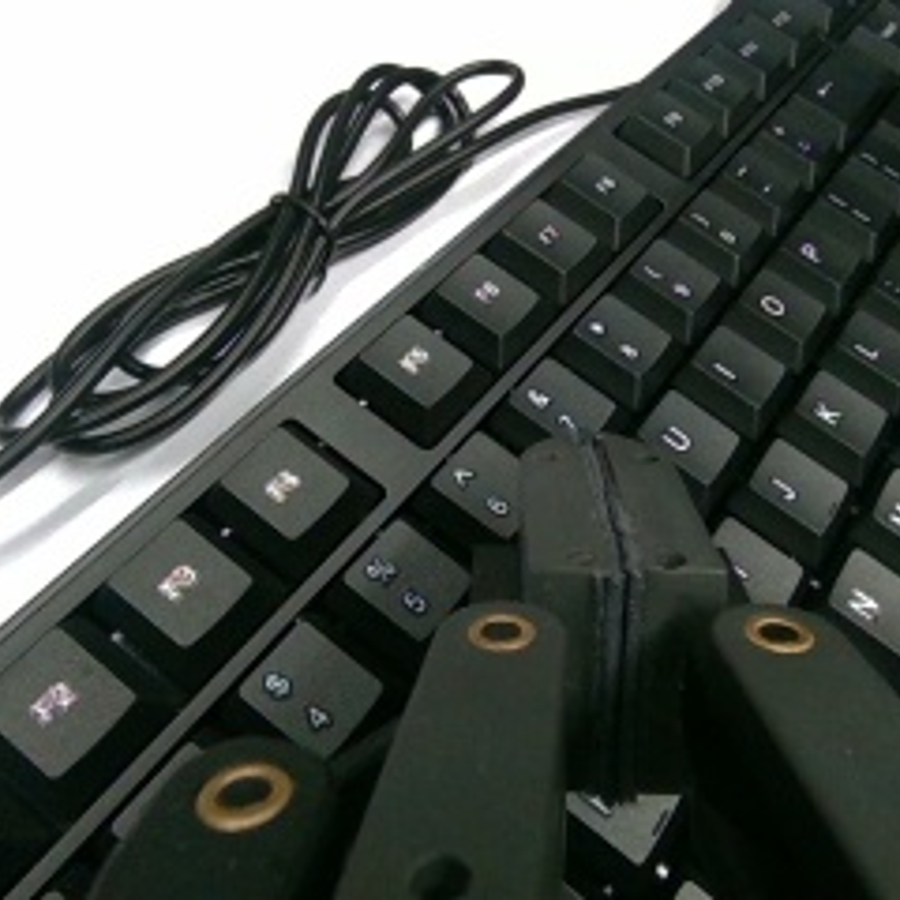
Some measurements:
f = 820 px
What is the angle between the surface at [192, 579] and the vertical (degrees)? approx. 88 deg
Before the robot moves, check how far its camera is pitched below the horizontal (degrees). approx. 60 deg
